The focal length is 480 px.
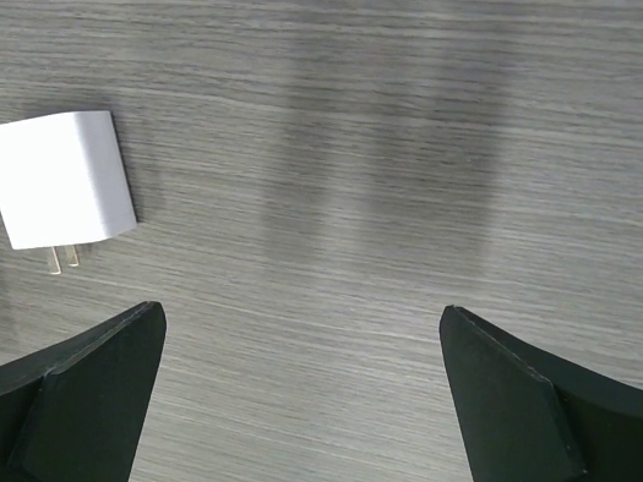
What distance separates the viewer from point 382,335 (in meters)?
0.23

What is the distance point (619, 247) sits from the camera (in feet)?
0.63

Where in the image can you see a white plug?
(56, 181)

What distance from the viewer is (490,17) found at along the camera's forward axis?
181mm

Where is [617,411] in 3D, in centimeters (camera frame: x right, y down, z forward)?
(4.0, 2.3, 6.5)

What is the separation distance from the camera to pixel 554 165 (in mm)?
190

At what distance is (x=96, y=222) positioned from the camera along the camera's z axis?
20.8 cm

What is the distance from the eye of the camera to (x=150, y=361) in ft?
0.44

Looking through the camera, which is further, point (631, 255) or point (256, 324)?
point (256, 324)

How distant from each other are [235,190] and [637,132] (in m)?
0.16

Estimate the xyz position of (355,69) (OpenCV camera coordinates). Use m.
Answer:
(0.014, -0.069, 0.196)

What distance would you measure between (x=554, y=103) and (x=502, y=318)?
9.0 cm

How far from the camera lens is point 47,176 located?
204 millimetres

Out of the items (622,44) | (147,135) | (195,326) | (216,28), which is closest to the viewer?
(622,44)

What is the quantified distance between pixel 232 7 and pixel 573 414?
19.2 centimetres

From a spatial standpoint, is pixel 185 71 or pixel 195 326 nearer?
pixel 185 71

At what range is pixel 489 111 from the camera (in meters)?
0.19

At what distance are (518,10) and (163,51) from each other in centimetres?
14.6
